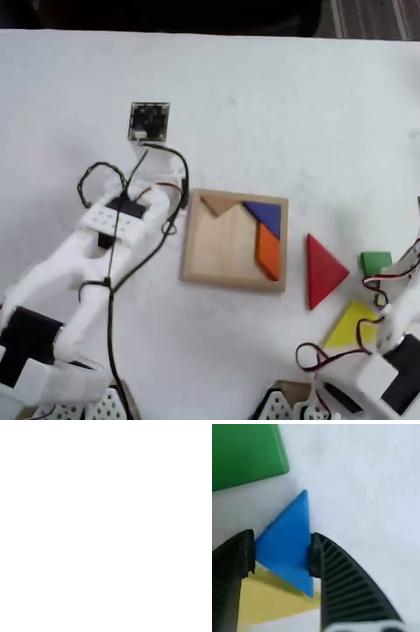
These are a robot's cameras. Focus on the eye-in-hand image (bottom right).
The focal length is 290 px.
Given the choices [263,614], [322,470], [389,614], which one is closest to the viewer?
[389,614]

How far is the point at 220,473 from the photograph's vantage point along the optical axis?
0.331ft

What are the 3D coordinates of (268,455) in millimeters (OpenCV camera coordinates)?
(-16, -25, 98)

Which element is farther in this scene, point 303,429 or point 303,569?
point 303,569

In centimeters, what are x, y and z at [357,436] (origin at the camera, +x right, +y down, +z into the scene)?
(1.5, -3.3, 10.5)

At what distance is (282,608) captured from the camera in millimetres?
139

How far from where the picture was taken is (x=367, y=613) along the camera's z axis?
0.090 m

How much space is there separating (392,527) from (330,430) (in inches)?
1.85

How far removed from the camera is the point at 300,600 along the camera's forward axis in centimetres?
13.7

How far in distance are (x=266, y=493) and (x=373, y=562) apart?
0.055 metres

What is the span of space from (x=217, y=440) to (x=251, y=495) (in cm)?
2.6

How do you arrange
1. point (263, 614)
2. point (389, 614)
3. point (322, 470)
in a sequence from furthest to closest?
point (263, 614) → point (322, 470) → point (389, 614)

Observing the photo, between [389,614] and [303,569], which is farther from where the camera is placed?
[303,569]

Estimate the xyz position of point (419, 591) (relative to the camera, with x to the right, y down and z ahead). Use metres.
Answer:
(0.046, 0.028, 0.139)

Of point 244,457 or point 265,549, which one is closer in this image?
point 244,457

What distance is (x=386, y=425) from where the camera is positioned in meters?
0.104

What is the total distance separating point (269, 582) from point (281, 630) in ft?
0.100

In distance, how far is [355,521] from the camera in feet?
0.398

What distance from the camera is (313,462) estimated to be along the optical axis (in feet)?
0.357

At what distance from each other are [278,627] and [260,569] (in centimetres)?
3.2

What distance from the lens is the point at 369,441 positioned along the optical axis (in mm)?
106

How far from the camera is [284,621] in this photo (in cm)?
14.8
